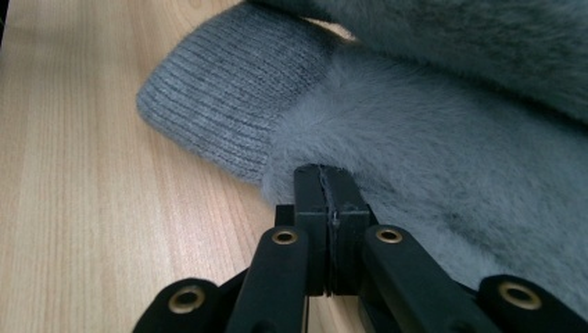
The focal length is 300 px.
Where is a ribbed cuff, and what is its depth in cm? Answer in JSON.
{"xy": [222, 97], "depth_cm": 11.6}
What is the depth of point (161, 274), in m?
0.115
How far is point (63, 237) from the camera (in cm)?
12.5
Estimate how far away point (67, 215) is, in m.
0.129
